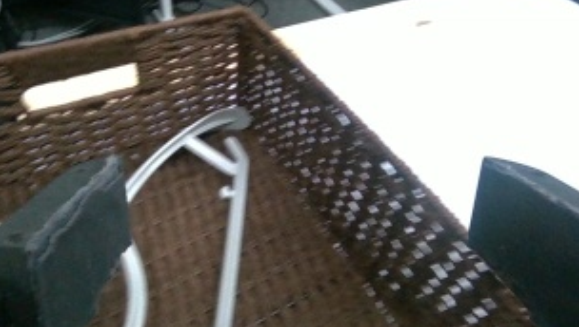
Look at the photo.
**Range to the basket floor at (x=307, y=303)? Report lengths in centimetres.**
Looks like 29.3cm.

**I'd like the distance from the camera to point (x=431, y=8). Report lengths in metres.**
Approximately 0.649m.

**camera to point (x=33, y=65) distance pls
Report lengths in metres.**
0.264m from the camera.

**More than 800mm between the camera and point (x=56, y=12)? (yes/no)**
Yes.

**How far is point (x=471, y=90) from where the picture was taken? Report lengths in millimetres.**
Somewhere near 484mm.

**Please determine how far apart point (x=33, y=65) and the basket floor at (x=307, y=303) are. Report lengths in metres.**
I get 0.249m.

